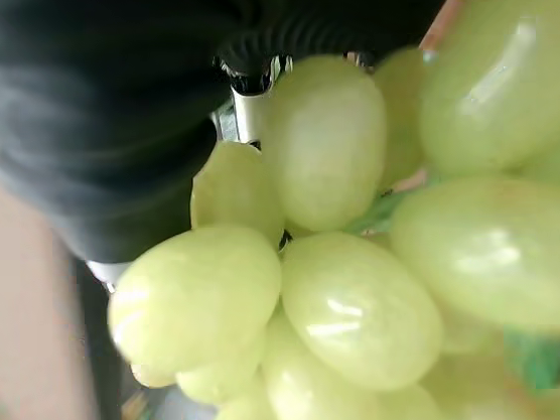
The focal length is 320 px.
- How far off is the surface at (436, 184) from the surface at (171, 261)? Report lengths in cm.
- My estimate is 6.0 centimeters.
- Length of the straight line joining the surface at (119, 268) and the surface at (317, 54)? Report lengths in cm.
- That's roughly 6.9 centimeters.
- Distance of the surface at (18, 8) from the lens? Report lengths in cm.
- The camera is 3.8 centimeters from the surface at (18, 8).
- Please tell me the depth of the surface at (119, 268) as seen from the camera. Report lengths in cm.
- Approximately 7.1 centimeters.
